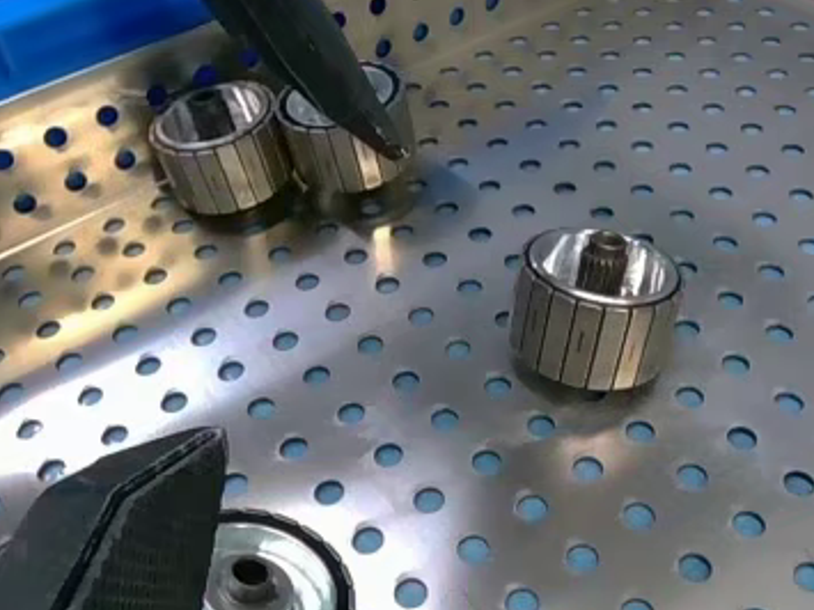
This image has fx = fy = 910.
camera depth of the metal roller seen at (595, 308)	18.4 cm
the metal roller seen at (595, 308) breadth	3.3 cm
